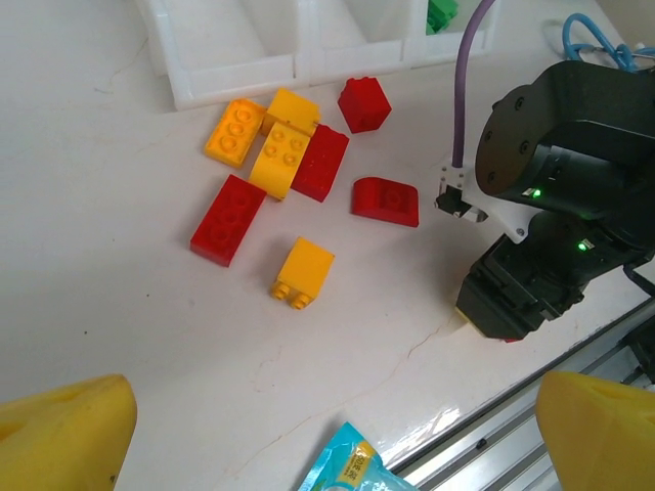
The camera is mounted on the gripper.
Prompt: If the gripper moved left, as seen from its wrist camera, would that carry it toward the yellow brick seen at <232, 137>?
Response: Yes

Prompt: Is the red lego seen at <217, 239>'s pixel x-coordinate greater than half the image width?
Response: No

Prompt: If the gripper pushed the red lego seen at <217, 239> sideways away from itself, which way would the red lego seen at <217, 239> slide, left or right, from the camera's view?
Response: Left

